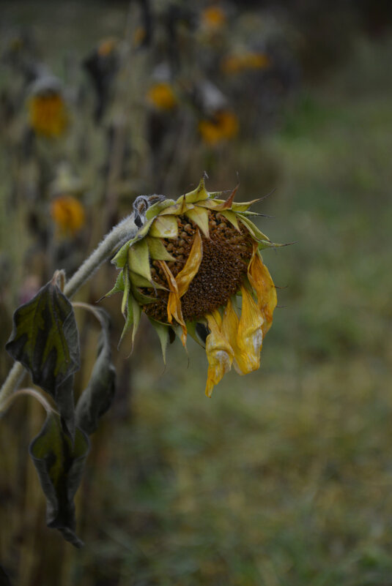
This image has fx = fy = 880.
**For this image, determine the depth of the yellow petal near (262, 288).
[A] 31.0cm
[B] 60.8cm
[C] 119.1cm**
[B] 60.8cm

**Grasp planning: width of the dried yellow petal near (248, 336)?**
1.8cm.

**Across, is the wilted sunflower near (198, 277) bigger than 30cm?
[A] No
[B] Yes**
[A] No

**Please check if the flower center disc near (209, 271)'s width goes beyond 4cm.
[A] Yes
[B] No**
[A] Yes

**In the real world, how wide is the drooping leaf near (48, 345)?
[A] 4.6cm
[B] 7.8cm**
[A] 4.6cm

**how long is the thing, the yellow petal near (262, 288)
[A] 3.2cm
[B] 6.0cm**
[B] 6.0cm

